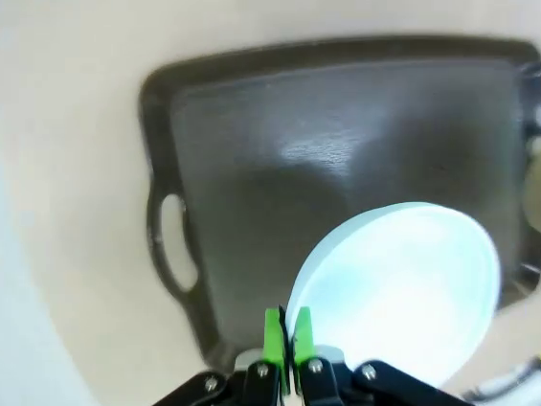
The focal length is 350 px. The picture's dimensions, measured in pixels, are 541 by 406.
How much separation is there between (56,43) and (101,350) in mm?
304

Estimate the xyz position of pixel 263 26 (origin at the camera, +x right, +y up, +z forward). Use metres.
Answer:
(-0.006, 0.146, 0.262)

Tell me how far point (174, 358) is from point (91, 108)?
0.257 meters

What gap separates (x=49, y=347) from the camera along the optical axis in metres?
0.307

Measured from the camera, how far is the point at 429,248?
0.154 meters

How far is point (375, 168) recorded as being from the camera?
30.5 cm

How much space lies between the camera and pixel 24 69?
0.779ft

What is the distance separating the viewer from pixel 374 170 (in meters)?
0.306

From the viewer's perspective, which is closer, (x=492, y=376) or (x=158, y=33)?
(x=158, y=33)

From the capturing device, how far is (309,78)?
0.275 m

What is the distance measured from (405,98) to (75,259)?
0.340 m

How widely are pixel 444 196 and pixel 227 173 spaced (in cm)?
21.9

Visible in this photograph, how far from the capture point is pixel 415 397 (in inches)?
3.14

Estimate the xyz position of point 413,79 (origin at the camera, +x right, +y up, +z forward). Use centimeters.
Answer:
(13.0, 11.3, 28.6)

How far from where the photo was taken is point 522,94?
0.312m

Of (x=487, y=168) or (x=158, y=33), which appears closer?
(x=158, y=33)

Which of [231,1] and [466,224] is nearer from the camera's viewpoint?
[466,224]

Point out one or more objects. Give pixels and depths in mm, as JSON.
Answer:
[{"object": "light blue bowl", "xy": [403, 286], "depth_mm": 160}]
